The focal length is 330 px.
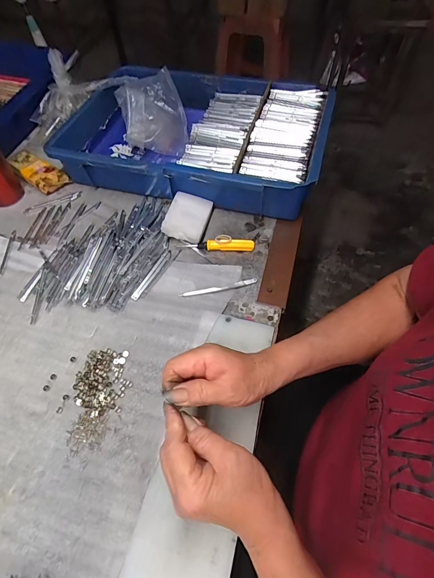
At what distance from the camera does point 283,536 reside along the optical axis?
0.235 m

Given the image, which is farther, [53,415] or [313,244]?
[313,244]

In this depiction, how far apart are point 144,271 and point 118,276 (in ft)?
0.116

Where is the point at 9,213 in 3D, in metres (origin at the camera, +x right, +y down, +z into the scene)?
(-0.339, -0.123, 0.535)

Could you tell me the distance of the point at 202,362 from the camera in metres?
0.289

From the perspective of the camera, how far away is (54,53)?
0.584 metres

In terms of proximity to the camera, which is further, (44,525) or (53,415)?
(53,415)

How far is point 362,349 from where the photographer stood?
33.7cm

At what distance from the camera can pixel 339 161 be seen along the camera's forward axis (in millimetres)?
1542

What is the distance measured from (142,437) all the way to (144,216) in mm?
326

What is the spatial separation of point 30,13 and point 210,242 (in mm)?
1709

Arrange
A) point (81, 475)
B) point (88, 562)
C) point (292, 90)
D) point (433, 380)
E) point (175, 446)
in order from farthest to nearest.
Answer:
point (292, 90) → point (81, 475) → point (88, 562) → point (175, 446) → point (433, 380)

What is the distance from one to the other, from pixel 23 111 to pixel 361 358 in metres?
0.721

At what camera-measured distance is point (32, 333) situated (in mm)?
421

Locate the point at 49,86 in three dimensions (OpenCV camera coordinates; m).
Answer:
(-0.310, -0.376, 0.607)

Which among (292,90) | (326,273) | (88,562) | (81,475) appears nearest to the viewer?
(88,562)

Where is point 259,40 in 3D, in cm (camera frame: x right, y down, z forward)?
(17.7, -103.8, 136.4)

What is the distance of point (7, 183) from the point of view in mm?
531

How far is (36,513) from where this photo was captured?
1.045 ft

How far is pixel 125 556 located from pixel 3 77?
0.919 m

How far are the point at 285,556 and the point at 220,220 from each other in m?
0.422

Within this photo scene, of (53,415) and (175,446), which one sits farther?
(53,415)

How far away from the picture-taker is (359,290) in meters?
1.164
